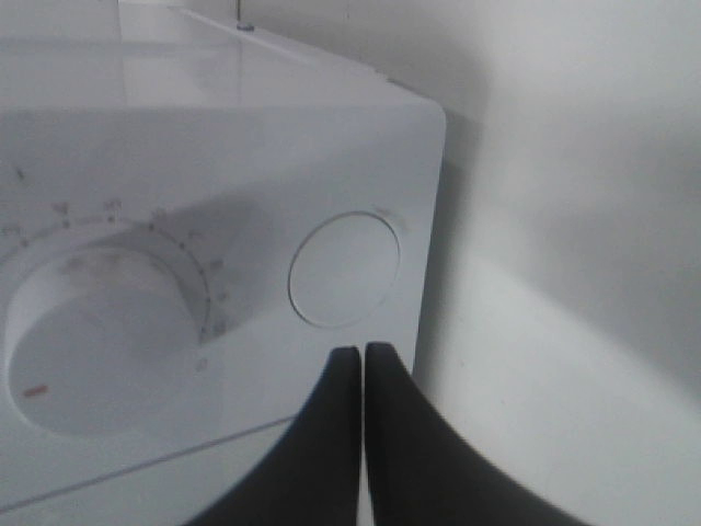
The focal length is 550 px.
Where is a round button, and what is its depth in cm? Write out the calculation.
Pixel: (344, 270)
Opposite edges: (298, 315), (389, 224)
Apparent size = √((389 − 298)² + (315 − 224)²) = 129 px
Physical size ≈ 3.6 cm
Depth = focal length × physical size ÷ apparent size = 550 × 3.6 ÷ 129 = 15.3 cm
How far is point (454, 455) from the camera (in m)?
0.076
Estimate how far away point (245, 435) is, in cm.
15.9
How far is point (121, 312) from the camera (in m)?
0.109
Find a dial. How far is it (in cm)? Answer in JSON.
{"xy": [99, 329], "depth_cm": 10.8}
